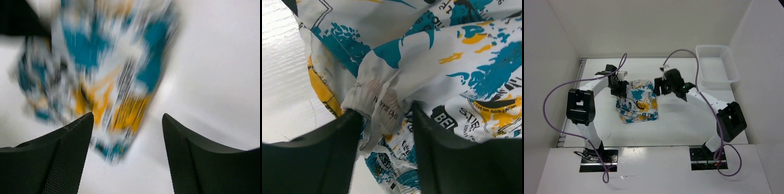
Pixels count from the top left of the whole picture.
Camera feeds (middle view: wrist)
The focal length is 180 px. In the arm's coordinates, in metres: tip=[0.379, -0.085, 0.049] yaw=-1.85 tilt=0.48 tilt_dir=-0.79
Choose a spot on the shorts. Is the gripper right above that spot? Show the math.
Shorts: at (453, 43)
Where the gripper would land: (386, 106)
Gap right in the image ≈ 0.045 m
Gap up in the image ≈ 0.053 m
Image right, in the arm's axes = (cos(yaw), sin(yaw)) = (cos(-1.85), sin(-1.85)) = (-0.276, -0.961)
Image up, in the arm's axes = (-sin(yaw), cos(yaw)) = (0.961, -0.276)
Move = gap right · image right + gap up · image up = 0.045 · (-0.276, -0.961) + 0.053 · (0.961, -0.276) = (0.039, -0.058) m
Target = tip + move = (0.379, -0.085) + (0.039, -0.058) = (0.418, -0.143) m
Distance to move = √(0.039² + (-0.058)²) = 0.070 m
Lined up (within 0.02 m)? 0.070 ≥ 0.02, so no
